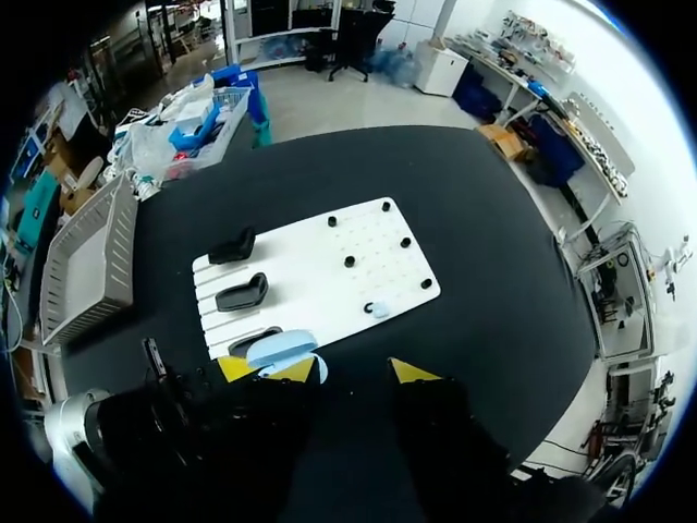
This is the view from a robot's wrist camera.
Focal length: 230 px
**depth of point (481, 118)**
75.2 inches

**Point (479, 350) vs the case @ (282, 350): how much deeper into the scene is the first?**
5.5 inches

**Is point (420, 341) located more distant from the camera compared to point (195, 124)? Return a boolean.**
False

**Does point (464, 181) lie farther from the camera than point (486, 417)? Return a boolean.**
True

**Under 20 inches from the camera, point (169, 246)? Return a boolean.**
True

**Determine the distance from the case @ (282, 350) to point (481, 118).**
118.2 inches

